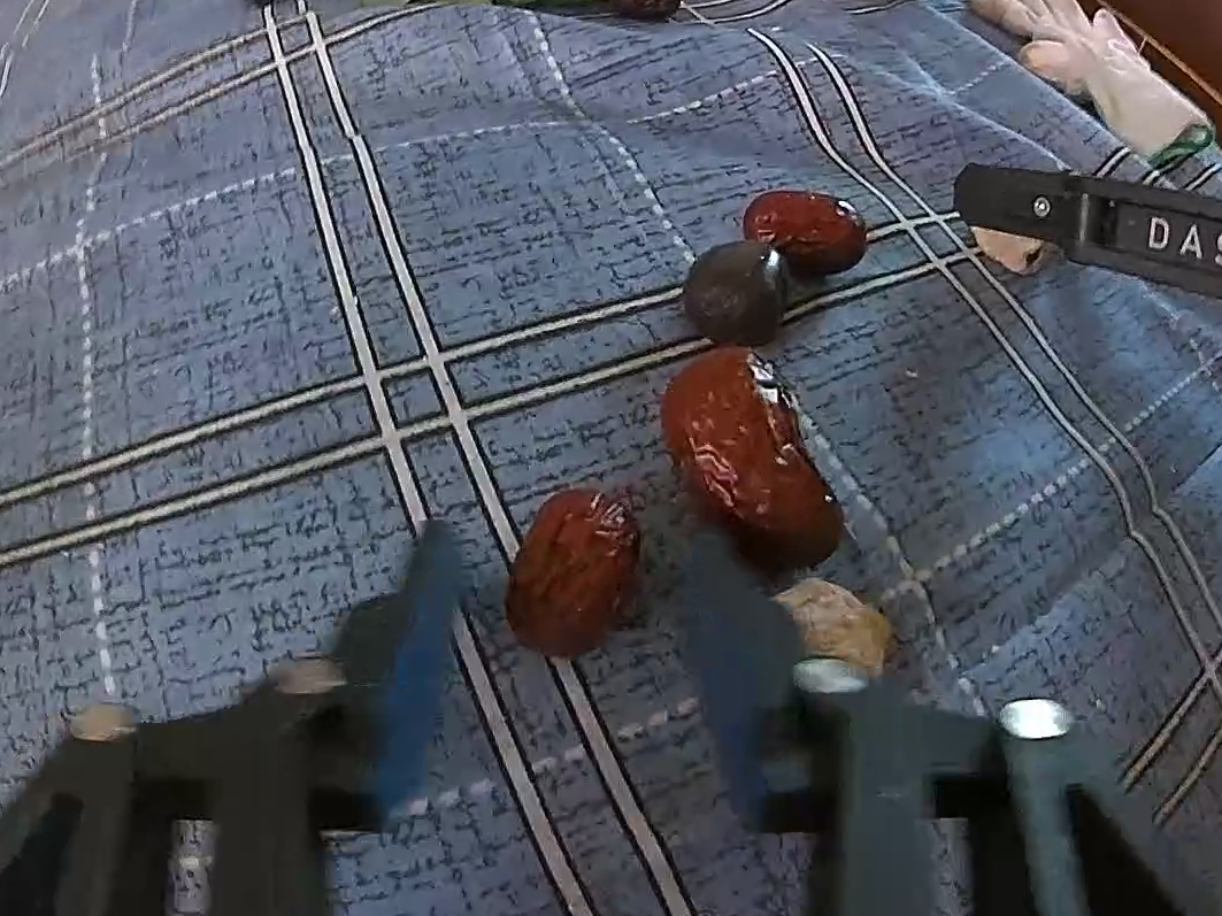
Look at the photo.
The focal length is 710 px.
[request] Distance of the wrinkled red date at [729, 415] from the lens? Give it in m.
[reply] 0.124 m.
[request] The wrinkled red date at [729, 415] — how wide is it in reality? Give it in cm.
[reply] 2.2 cm.
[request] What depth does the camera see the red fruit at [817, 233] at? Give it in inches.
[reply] 6.6 in.
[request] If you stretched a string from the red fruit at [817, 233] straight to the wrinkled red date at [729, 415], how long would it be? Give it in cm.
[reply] 6.8 cm.
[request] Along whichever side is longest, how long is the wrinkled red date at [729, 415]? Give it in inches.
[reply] 1.7 in.
